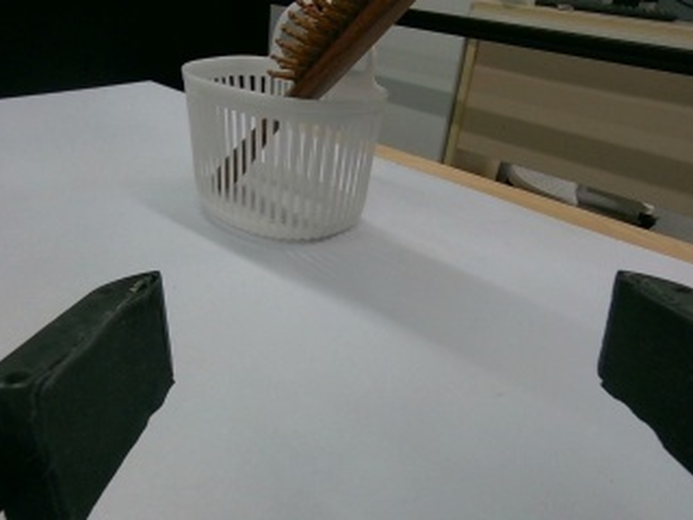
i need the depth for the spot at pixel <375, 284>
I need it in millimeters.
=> About 280 mm
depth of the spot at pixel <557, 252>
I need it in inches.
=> About 13.3 in
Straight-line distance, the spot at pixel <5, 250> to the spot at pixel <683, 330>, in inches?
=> About 12.6 in
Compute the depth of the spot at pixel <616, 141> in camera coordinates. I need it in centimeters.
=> About 124.5 cm
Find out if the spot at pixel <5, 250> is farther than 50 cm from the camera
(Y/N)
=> N
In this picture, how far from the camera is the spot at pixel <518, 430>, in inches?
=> About 7.8 in
